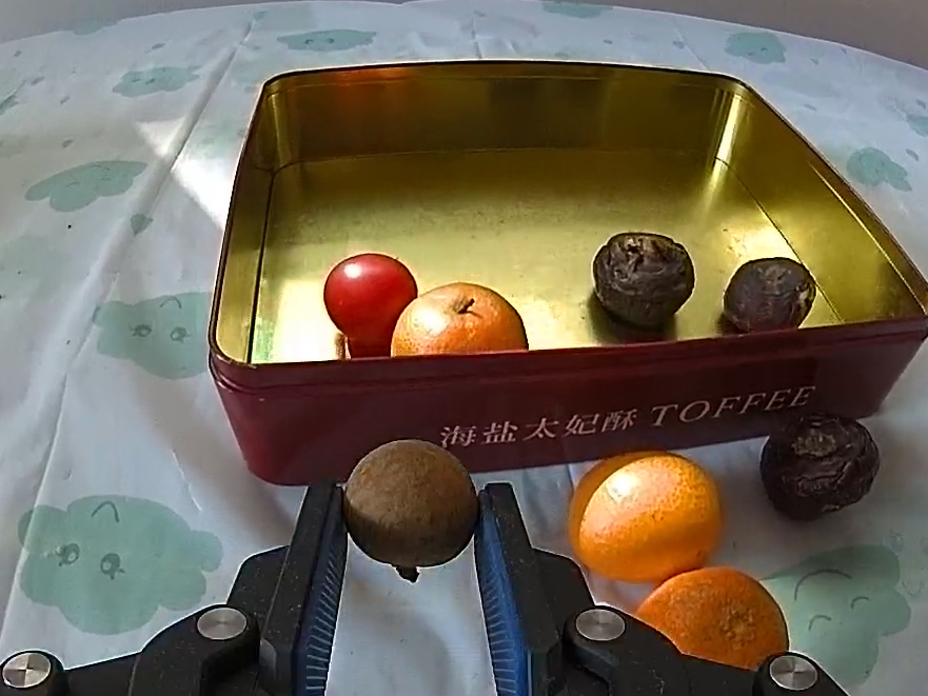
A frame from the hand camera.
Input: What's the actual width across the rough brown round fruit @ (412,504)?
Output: 2.5cm.
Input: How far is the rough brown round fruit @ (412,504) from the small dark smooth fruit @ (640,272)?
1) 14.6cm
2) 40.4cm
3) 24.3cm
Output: 1)
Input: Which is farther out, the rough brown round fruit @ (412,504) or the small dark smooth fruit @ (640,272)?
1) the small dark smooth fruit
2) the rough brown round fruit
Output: 1)
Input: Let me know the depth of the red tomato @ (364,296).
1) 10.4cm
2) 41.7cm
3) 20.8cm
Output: 3)
